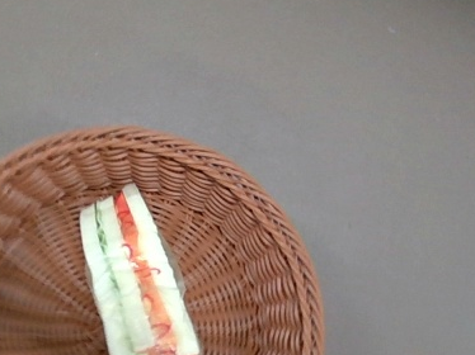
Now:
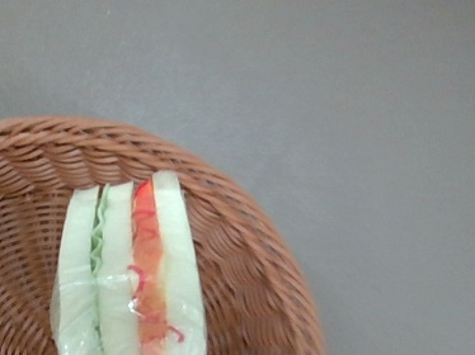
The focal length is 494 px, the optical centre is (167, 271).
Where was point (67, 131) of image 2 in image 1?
[86, 139]
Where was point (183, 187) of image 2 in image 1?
[180, 166]
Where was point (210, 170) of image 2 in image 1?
[197, 147]
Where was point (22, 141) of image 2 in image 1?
[54, 152]
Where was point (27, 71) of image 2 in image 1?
[41, 108]
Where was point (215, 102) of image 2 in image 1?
[190, 104]
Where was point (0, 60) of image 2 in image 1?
[19, 103]
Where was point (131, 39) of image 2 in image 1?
[117, 69]
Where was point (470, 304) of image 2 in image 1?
[426, 224]
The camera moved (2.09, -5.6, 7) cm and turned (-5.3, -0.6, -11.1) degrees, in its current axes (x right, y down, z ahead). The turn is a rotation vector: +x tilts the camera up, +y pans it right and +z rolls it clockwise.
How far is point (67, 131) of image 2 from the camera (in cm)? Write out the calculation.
In image 1: (86, 139)
Lens distortion: small
Without the rotation = (86, 139) rotated by (5.3, 0.6, 11.1) degrees = (121, 76)
Parallax in y = 76 − 131 = -55 px
Pixels from centre = 76 − 271 = -195 px
Depth = (focal length × move down − pixels from centre × move ahead) / parallax = (494 × (-5.6) − (-195) × 7) / (-55) = (-2766.4 − (-1365)) / (-55) = -1401.4 / (-55) = 25.5 cm
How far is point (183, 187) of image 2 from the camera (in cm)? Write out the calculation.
In image 1: (180, 166)
Lens distortion: small
Without the rotation = (180, 166) rotated by (5.3, 0.6, 11.1) degrees = (210, 122)
Parallax in y = 122 − 187 = -65 px
Pixels from centre = 122 − 271 = -149 px
Depth = (focal length × move down − pixels from centre × move ahead) / parallax = (494 × (-5.6) − (-149) × 7) / (-65) = (-2766.4 − (-1043)) / (-65) = -1723.4 / (-65) = 26.5 cm
